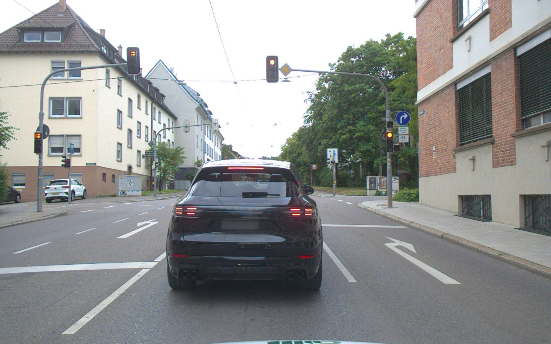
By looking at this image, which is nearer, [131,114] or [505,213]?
[505,213]

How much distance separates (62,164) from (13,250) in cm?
2959

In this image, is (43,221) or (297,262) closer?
(297,262)

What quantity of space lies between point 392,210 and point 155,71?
57570 millimetres

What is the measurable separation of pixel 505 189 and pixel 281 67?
392 inches

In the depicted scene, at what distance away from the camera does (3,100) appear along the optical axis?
36.8 m

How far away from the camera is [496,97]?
1331 cm

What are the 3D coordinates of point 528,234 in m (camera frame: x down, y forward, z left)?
(1.43, 10.56, -5.65)

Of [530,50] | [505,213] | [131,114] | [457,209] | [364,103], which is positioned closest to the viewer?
[530,50]

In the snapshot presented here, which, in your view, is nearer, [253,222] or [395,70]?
[253,222]

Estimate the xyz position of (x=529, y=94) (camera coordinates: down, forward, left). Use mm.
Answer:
(-1856, 12027, -6485)

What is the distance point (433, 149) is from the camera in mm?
18426

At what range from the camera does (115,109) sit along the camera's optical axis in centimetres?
4132

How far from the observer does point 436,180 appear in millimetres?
18027

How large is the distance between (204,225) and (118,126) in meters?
39.7

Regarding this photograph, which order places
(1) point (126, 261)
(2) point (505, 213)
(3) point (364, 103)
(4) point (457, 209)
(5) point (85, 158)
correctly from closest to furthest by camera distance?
(1) point (126, 261) < (2) point (505, 213) < (4) point (457, 209) < (5) point (85, 158) < (3) point (364, 103)

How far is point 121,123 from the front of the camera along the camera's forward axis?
4312 centimetres

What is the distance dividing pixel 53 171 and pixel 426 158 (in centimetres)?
2962

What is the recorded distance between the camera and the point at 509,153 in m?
12.7

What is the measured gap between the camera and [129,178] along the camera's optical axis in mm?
38098

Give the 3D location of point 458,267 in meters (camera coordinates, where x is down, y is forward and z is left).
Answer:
(1.57, 7.76, -2.99)

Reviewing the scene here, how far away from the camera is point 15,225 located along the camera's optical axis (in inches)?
585

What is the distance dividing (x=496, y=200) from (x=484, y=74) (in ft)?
12.2
